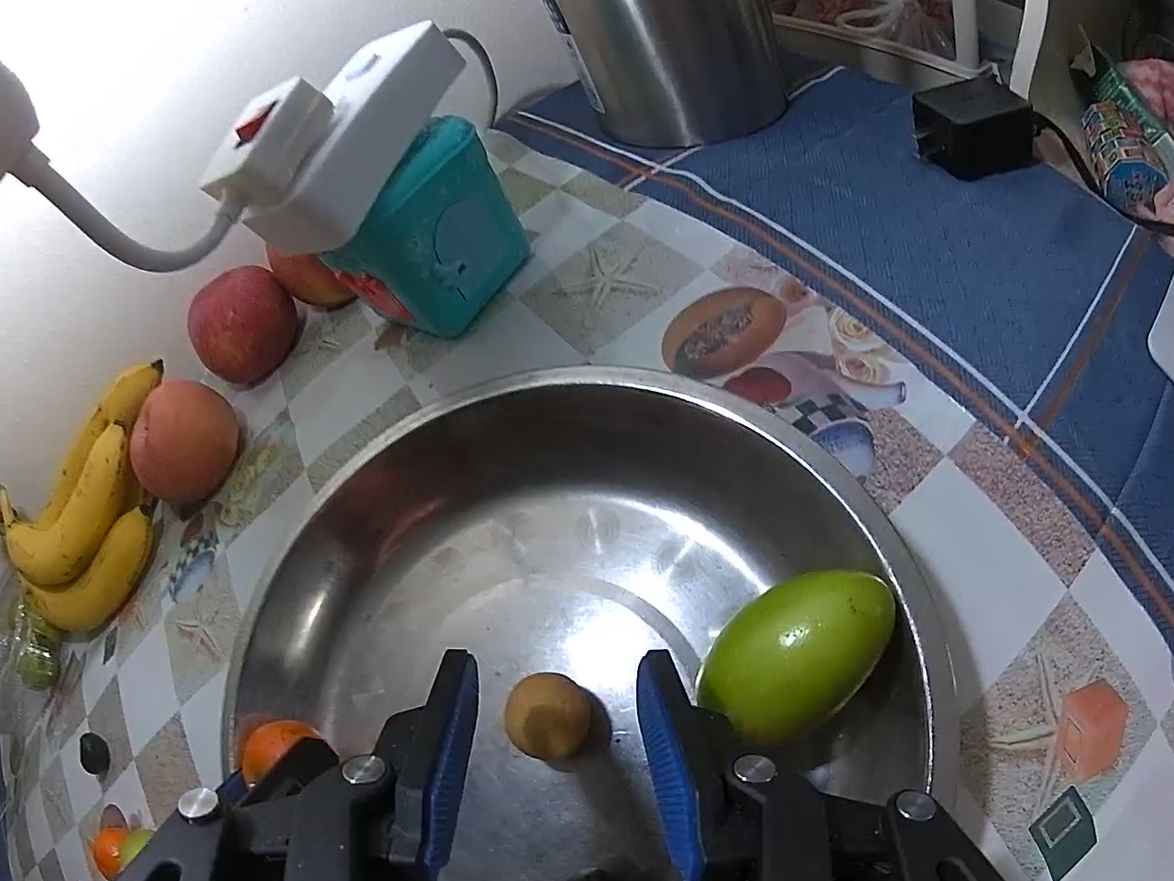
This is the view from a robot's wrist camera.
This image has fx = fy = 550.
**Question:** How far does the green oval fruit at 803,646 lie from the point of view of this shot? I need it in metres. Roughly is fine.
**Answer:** about 0.11 metres

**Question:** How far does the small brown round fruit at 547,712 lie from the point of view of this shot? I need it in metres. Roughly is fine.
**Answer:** about 0.14 metres

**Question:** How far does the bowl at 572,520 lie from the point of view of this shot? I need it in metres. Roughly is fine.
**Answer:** about 0.18 metres

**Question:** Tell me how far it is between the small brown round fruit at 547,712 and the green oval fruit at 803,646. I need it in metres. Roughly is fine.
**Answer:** about 0.07 metres

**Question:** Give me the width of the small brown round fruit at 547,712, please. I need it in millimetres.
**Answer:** about 24 millimetres

